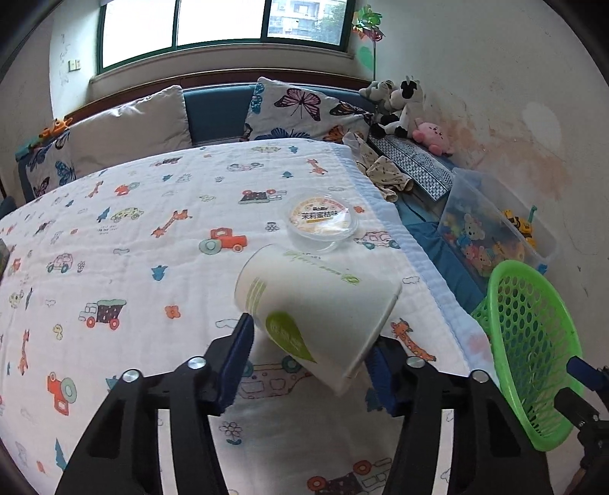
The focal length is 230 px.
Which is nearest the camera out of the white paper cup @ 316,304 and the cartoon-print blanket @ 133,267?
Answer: white paper cup
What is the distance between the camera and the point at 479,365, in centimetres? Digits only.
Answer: 14.3
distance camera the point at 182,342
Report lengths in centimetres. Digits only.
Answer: 14.1
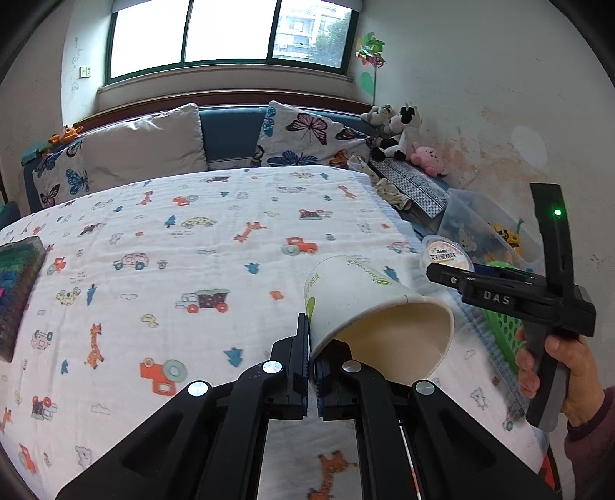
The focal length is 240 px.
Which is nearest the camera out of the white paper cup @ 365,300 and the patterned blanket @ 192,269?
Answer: white paper cup
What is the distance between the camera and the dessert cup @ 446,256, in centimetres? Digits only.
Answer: 23.5
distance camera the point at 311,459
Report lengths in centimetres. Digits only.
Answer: 12.7
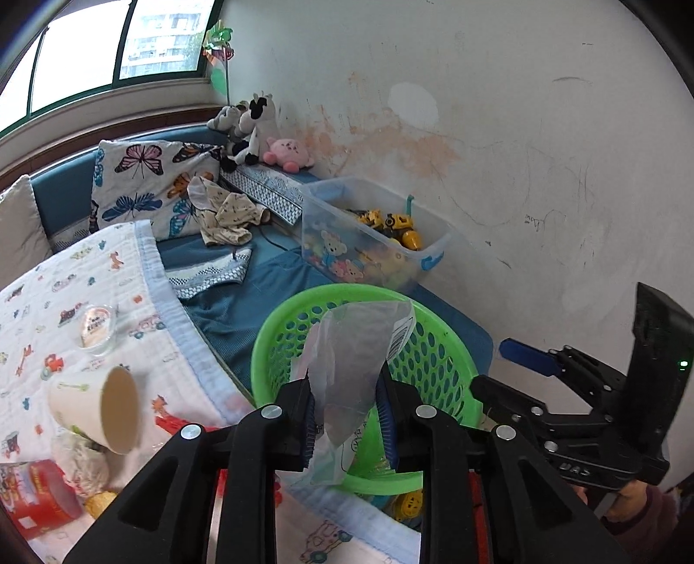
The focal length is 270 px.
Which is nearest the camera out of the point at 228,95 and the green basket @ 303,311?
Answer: green basket @ 303,311
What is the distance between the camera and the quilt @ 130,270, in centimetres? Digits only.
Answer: 29.6
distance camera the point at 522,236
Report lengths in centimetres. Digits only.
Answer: 67.3
